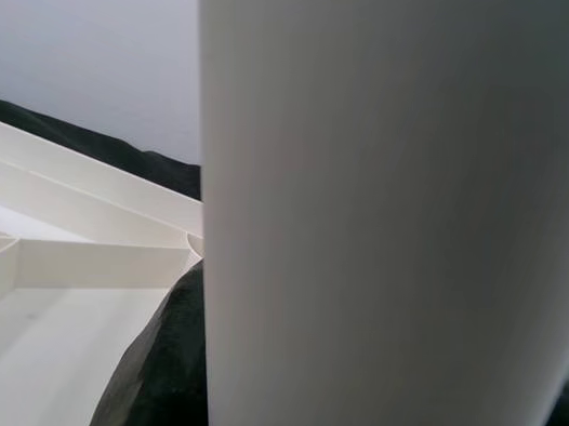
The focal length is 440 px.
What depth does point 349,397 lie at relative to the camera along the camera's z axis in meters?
0.06

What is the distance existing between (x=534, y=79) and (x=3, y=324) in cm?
25.1

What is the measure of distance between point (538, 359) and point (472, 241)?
23 millimetres

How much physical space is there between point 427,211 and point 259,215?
2.0 cm

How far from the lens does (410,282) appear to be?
5.1 cm

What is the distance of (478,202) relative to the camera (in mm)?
47

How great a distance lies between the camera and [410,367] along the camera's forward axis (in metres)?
0.06

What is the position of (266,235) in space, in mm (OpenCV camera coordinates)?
(-2, 3, 54)

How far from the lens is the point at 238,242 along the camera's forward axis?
0.186 feet

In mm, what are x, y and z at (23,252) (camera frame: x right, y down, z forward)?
(-145, 22, 242)

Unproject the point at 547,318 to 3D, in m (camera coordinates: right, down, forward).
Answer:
(0.033, 0.013, 0.055)

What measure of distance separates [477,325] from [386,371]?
0.01m

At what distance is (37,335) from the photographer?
219 mm

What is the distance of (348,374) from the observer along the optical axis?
0.06m

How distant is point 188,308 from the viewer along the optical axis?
69mm

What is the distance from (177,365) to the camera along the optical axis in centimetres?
6.1

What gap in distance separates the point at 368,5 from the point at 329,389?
46 mm

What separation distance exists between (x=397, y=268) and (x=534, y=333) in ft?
0.07
